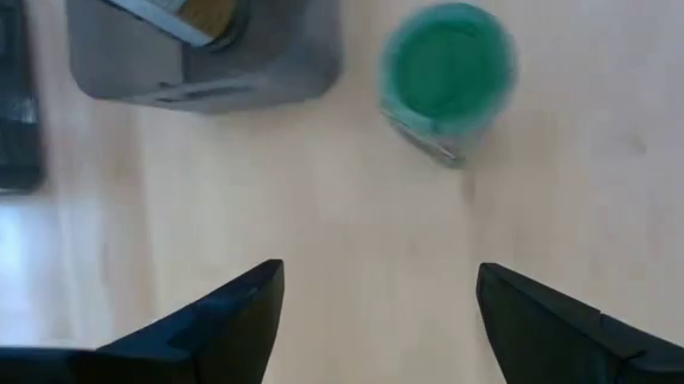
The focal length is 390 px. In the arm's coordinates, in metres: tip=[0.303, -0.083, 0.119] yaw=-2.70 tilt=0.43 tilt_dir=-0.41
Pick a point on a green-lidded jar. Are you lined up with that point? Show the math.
Green-lidded jar: at (449, 72)
Going straight down, the gripper lands at: (423, 240)
Gap right in the picture: about 0.018 m
Gap up in the picture: about 0.063 m
Picture right, in the arm's axes = (cos(yaw), sin(yaw)) = (cos(-2.70), sin(-2.70)) = (-0.904, -0.427)
Picture up, in the arm's axes = (-sin(yaw), cos(yaw)) = (0.427, -0.904)
Move = gap right * picture right + gap up * picture up = 0.018 * (-0.904, -0.427) + 0.063 * (0.427, -0.904) = (0.011, -0.065) m
New position = tip + move = (0.303, -0.083) + (0.011, -0.065) = (0.314, -0.148) m
Length of the move = sqrt(0.011^2 + (-0.065)^2) = 0.066 m
Lined up (within 0.02 m)? 0.066 >= 0.02, so no
